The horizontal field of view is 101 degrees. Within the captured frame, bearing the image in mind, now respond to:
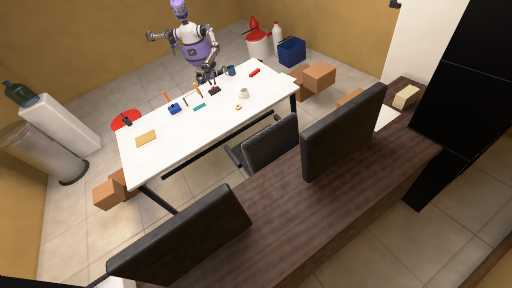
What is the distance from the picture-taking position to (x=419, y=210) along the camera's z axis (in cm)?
180.0

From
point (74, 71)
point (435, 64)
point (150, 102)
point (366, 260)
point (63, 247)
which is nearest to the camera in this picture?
point (435, 64)

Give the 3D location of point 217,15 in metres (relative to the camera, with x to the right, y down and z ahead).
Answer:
(-0.924, -3.084, 5.072)

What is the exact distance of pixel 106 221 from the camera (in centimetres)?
244.0

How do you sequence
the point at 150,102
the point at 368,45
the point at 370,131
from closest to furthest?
the point at 370,131 → the point at 368,45 → the point at 150,102

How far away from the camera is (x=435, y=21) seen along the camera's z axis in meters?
1.410

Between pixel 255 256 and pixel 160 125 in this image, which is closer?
pixel 255 256

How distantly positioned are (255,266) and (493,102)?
4.603ft

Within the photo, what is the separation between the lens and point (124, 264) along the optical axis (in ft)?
2.736

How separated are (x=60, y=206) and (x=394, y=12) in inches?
183.92

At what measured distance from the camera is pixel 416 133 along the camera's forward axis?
141.6 cm

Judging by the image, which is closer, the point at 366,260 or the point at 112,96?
the point at 366,260

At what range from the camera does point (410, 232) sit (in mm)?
1757

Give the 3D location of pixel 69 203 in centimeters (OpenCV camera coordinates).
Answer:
(-240.7, 76.8, 272.8)

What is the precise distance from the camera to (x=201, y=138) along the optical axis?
1.894m

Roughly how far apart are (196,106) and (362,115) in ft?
5.291

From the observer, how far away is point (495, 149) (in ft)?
6.686

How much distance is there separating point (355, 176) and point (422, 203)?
2.928ft

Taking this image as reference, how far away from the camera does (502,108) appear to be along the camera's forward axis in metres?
0.973

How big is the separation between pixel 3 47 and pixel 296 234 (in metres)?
5.539

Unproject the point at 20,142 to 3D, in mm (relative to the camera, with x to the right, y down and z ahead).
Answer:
(-2663, -17, 2391)

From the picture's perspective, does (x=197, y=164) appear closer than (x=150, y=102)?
Yes

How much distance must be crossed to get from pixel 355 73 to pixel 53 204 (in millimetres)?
4559
